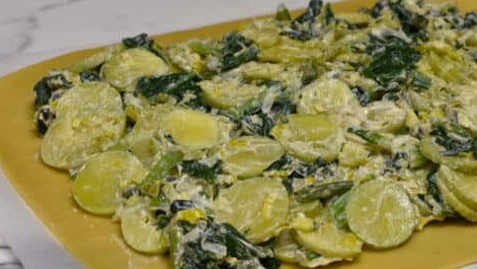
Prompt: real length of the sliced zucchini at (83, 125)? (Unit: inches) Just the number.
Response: 2.2

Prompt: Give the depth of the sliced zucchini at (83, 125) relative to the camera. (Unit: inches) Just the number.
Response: 38.7

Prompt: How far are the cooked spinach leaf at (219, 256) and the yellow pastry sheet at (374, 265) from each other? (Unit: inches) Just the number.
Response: 3.3

